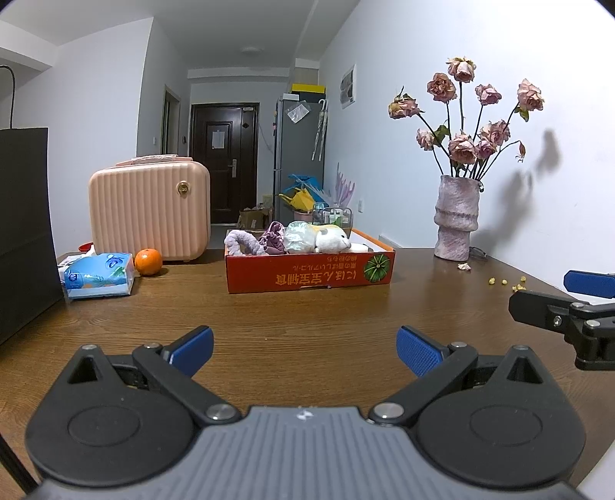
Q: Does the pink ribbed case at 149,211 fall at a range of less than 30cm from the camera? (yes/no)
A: no
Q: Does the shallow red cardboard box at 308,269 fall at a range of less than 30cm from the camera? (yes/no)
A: no
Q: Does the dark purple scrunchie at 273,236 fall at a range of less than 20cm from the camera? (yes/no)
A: no
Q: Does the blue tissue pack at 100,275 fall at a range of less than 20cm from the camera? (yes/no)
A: no
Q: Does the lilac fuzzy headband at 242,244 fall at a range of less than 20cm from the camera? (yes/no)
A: no
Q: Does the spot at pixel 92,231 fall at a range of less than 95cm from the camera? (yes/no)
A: yes
